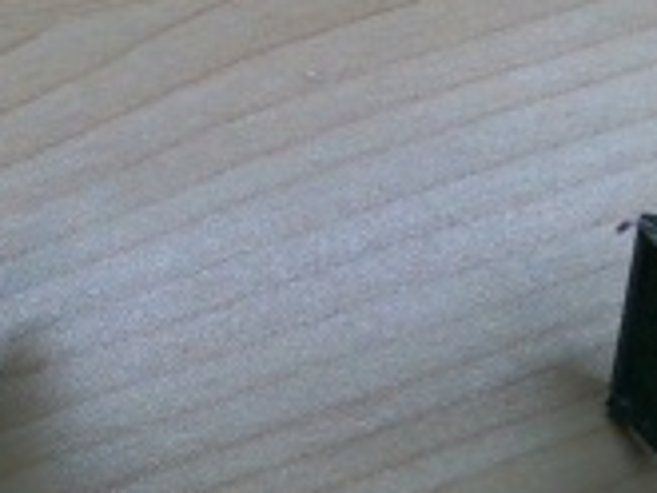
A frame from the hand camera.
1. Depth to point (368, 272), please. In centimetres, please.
Somewhere near 12.0 cm.
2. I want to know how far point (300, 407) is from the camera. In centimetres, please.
That's 11.1 cm.
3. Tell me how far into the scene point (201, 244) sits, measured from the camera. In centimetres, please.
The depth is 11.9 cm.
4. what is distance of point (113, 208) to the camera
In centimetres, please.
It's 11.9 cm away.
